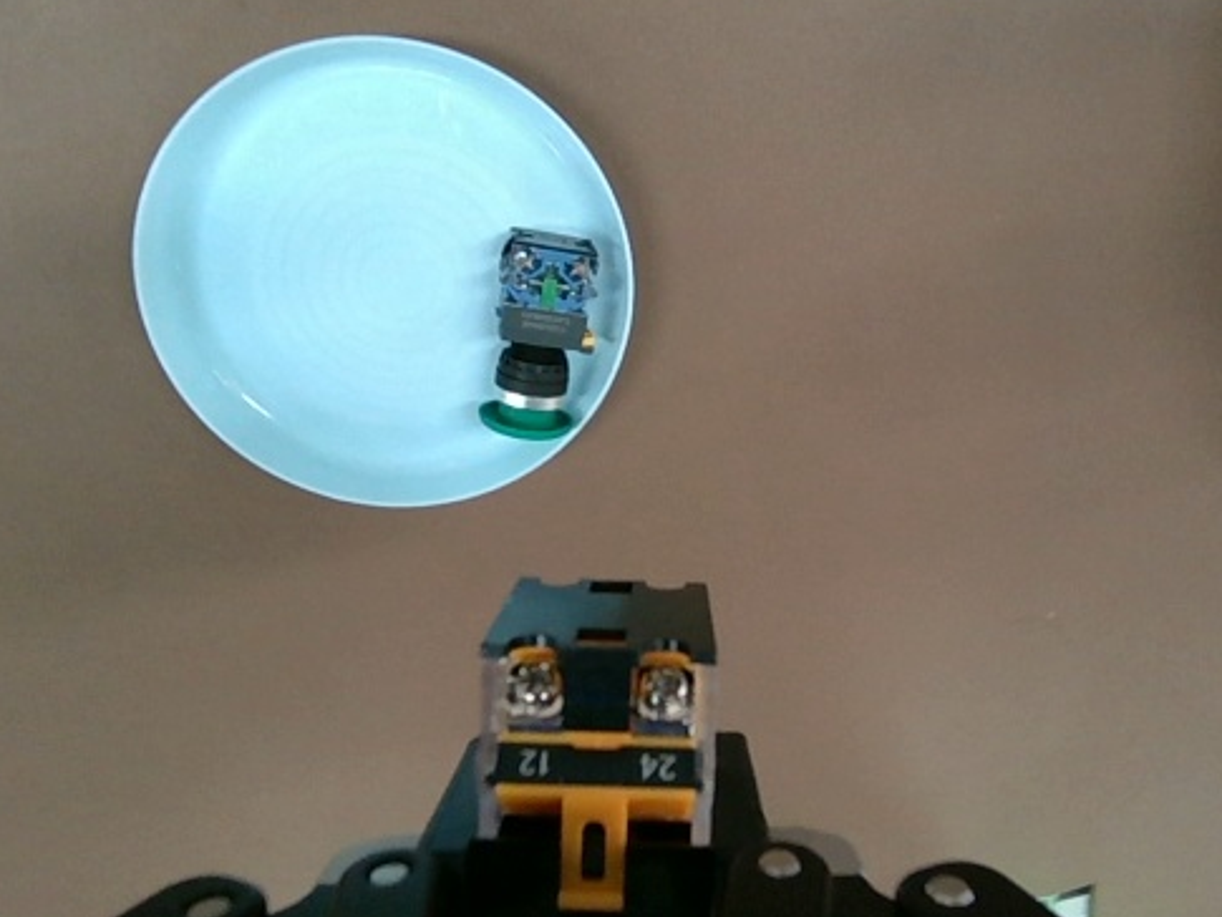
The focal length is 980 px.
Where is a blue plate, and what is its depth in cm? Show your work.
Pixel: (311, 283)
Endpoints: (134, 272), (633, 272)
Apparent size = 633 - 134 = 499 px
Real size ≈ 18.6 cm
Depth = focal length * real size / apparent size = 980 * 18.6 / 499 = 36.5 cm
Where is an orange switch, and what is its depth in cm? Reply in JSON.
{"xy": [595, 754], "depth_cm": 12.0}
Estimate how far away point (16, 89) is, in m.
0.345
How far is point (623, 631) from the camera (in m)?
0.131
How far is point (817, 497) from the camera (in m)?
0.454
